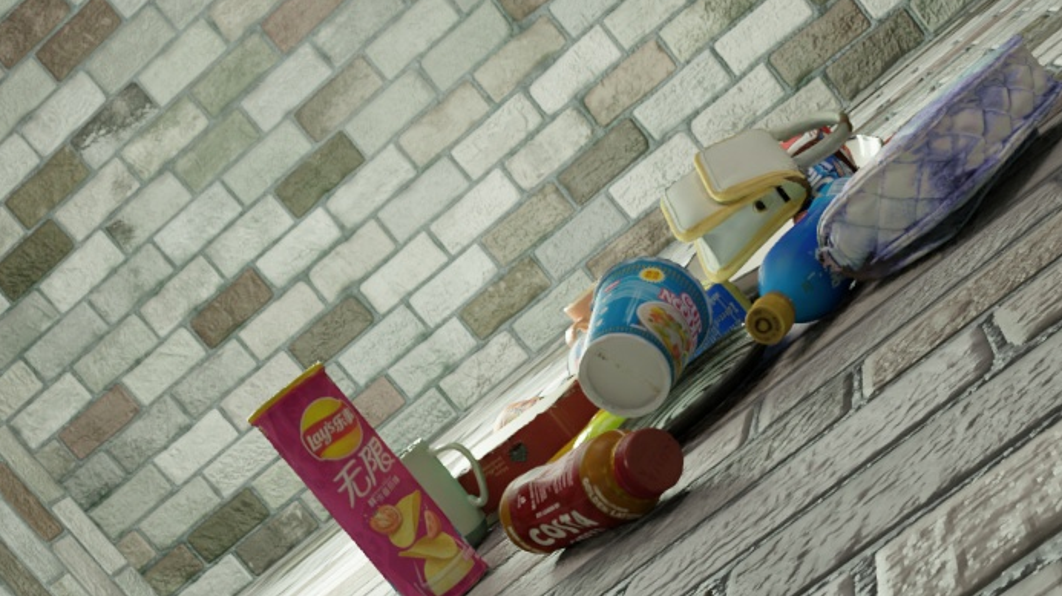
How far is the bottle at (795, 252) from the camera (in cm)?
103.5
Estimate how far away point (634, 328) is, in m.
1.022
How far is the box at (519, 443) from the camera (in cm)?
132.0
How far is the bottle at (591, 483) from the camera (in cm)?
89.4
